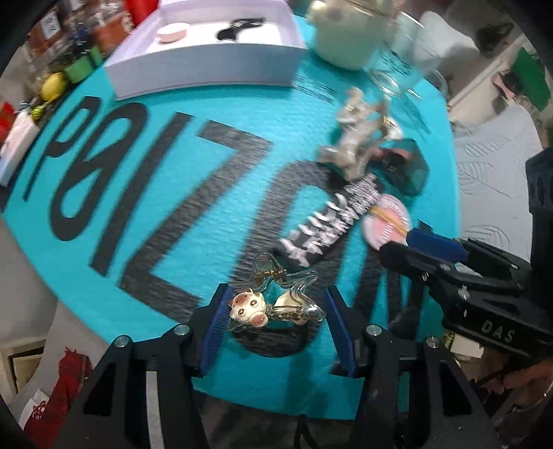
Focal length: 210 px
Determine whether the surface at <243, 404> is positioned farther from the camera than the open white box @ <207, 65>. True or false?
false
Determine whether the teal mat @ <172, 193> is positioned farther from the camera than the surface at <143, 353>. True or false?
true
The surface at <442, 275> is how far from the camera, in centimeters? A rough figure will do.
9 centimeters
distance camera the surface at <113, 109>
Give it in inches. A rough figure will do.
7 inches
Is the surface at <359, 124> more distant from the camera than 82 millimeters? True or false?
true
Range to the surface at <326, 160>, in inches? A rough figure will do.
7 inches
